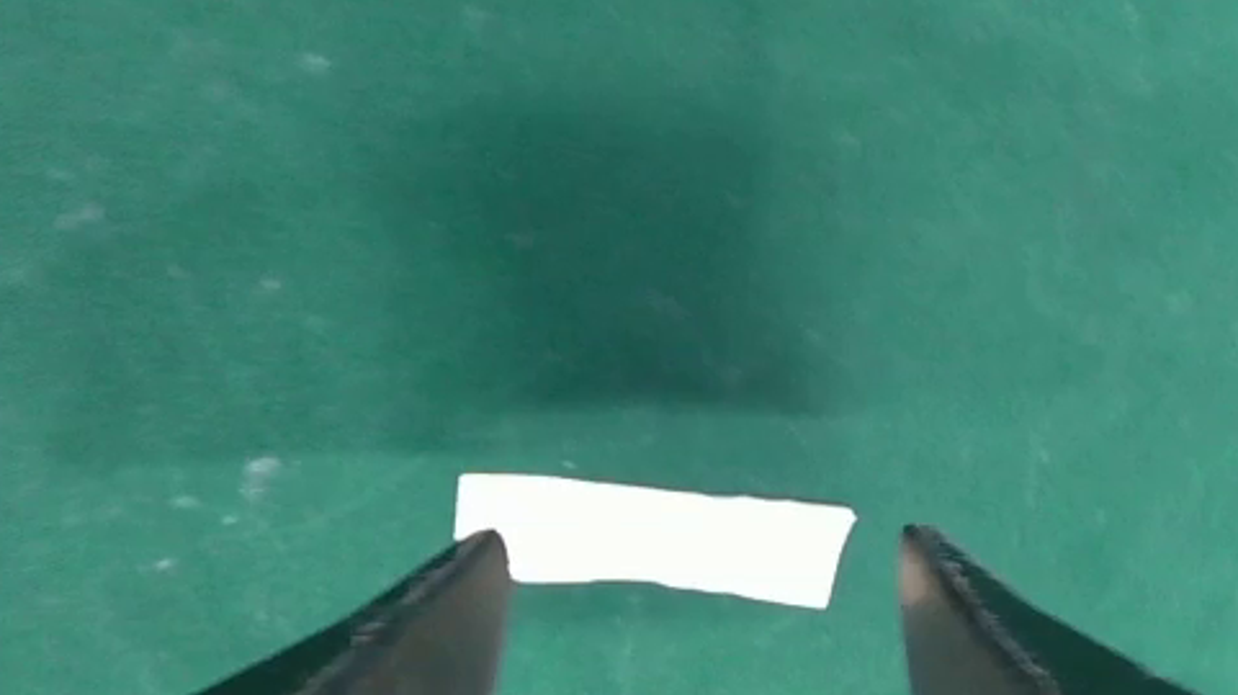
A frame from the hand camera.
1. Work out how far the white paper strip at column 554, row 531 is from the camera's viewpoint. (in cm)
17.8
